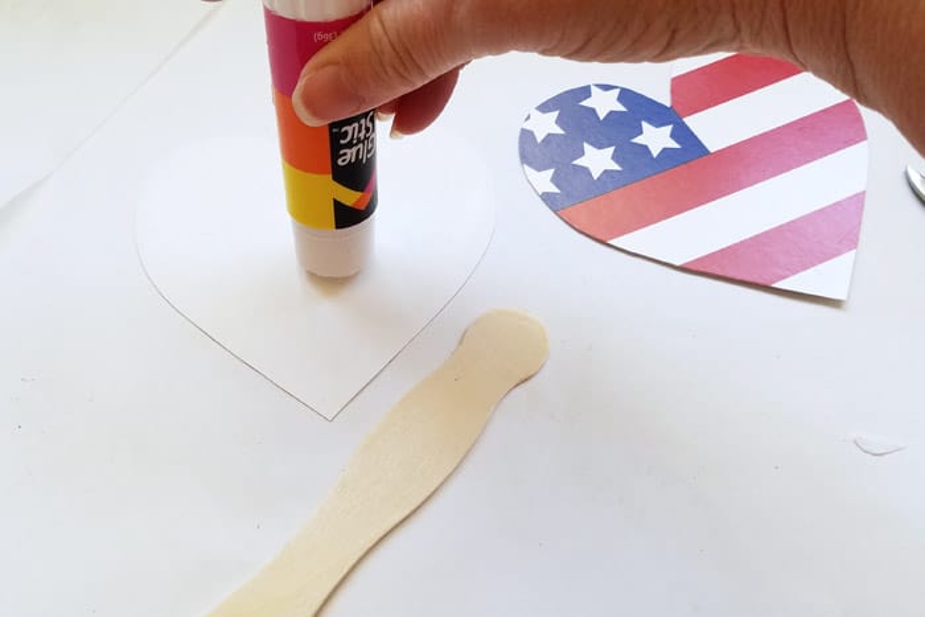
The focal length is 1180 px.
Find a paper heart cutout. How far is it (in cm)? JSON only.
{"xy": [263, 278], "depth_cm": 39.0}
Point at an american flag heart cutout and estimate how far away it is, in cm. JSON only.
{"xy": [712, 171], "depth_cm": 42.9}
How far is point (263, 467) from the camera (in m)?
0.35
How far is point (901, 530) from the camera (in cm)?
35.3
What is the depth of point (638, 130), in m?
0.44
